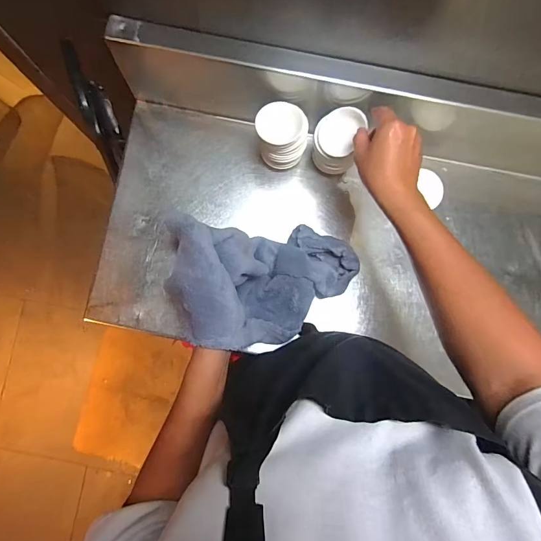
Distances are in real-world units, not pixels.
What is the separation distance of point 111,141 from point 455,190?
0.623m

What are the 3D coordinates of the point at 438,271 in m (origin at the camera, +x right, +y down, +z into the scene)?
(0.186, 0.002, 0.419)

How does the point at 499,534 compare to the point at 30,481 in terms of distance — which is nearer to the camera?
the point at 499,534

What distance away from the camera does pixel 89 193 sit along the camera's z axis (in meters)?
1.590

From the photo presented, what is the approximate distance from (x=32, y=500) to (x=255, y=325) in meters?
1.747

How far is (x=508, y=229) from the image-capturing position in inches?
26.57

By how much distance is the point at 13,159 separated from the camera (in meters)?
1.528

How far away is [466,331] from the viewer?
395 mm

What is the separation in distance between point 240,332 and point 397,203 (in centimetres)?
25.3

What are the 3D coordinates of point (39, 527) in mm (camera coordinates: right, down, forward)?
(-1061, 1174, 1595)

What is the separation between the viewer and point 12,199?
1508mm

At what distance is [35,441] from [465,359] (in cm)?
182.0

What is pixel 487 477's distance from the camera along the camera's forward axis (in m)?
0.239

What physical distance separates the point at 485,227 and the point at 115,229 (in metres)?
0.654

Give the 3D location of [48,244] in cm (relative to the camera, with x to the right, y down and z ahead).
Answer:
(-95.7, -11.2, 152.1)

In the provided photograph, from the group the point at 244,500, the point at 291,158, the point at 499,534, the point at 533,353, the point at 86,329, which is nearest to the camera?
the point at 499,534

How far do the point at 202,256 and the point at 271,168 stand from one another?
10.71 inches

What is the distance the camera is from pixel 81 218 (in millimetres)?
1566

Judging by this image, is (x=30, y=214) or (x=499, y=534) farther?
(x=30, y=214)

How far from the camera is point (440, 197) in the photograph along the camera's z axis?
2.116 feet

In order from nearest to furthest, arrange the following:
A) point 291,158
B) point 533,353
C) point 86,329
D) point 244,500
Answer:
point 244,500 < point 533,353 < point 291,158 < point 86,329

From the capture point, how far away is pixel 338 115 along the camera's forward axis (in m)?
0.568

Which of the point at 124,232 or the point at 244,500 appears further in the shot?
the point at 124,232
